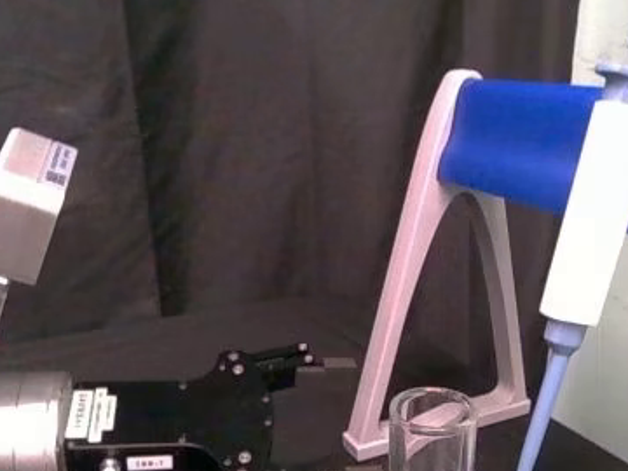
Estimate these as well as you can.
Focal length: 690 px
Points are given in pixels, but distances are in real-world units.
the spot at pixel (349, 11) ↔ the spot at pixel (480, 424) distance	46.2cm
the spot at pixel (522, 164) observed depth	39.7cm
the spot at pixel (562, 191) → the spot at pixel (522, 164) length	3.8cm
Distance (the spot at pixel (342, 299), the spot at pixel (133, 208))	26.3cm
